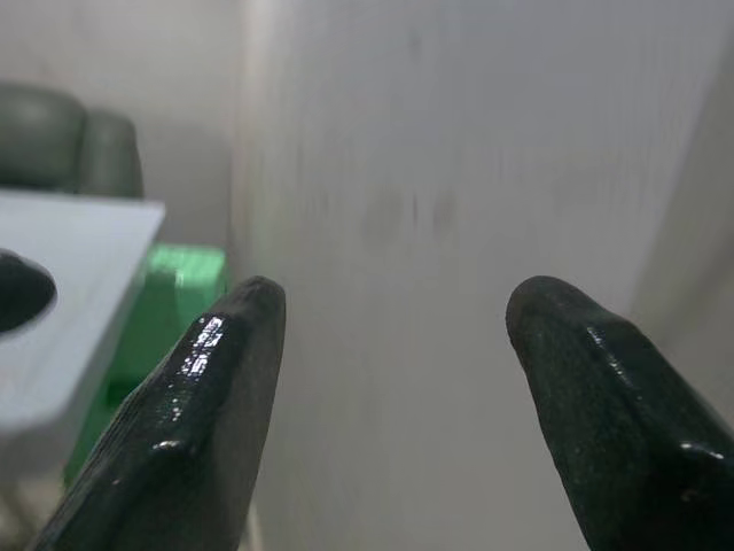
Query: Is pixel (x=610, y=443) nearer to the camera than pixel (x=547, y=123), or the other way round?
[a] pixel (x=547, y=123)
[b] pixel (x=610, y=443)
Result: b
Query: Which has more distance from the camera: pixel (x=564, y=460) or pixel (x=629, y=107)?
[a] pixel (x=564, y=460)
[b] pixel (x=629, y=107)
Result: b
Query: In three-dimensional space, how far apart are pixel (x=704, y=265) and pixel (x=629, y=107)?
[a] 6.3 cm
[b] 3.2 cm
Result: a
Query: If I'm looking through this camera, how far away is pixel (x=328, y=183)?
[a] 97.6 cm
[b] 55.1 cm
Result: b
